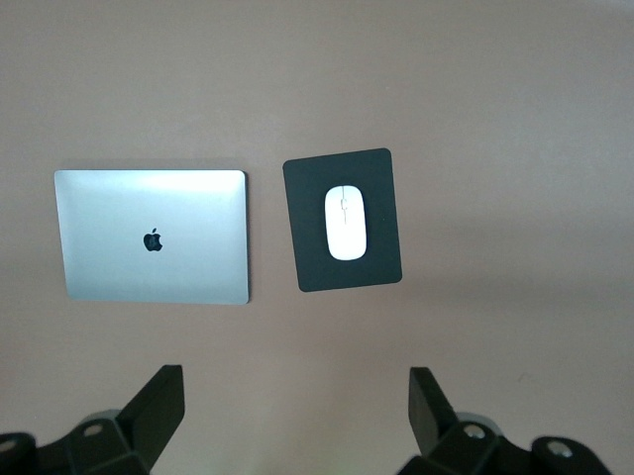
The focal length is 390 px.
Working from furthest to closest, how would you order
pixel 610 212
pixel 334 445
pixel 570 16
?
pixel 334 445 → pixel 610 212 → pixel 570 16

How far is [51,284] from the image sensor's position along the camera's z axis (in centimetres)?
63.4

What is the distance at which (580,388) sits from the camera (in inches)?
24.46

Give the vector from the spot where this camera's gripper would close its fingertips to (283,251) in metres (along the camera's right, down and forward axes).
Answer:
(-0.047, -0.046, 0.443)

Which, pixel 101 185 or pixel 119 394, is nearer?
pixel 101 185

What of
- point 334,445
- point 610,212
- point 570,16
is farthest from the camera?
point 334,445

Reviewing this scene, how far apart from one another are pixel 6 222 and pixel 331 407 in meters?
0.616

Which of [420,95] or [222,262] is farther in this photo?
[222,262]

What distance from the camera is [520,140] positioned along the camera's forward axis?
56.3 cm

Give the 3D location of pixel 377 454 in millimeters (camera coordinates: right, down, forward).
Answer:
(100, 367, 657)

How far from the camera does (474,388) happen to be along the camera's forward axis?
0.630 metres

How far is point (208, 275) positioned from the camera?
0.612m

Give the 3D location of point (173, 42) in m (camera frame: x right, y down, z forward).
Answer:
(-0.217, -0.296, 0.564)

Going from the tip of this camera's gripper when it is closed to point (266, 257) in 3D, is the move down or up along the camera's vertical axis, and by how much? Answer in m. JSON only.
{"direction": "up", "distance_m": 0.037}

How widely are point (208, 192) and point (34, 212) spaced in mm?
294

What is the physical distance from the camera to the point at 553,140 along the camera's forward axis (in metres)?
0.561

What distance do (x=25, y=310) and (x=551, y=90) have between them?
0.903 metres

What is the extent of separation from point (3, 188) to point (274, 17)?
1.666 feet

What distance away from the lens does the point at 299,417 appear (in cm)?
65.2

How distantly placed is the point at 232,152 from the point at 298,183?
4.40 inches

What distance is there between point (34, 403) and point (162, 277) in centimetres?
34.3

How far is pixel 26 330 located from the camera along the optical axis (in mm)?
650

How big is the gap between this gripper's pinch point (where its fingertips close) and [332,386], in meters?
0.510

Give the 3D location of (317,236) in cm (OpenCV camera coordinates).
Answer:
(-0.4, -0.9, 60.0)

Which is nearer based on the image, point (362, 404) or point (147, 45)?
point (147, 45)

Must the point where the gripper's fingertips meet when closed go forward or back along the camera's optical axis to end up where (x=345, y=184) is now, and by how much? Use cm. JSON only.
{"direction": "forward", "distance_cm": 42.0}

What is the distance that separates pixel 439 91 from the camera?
0.557 metres
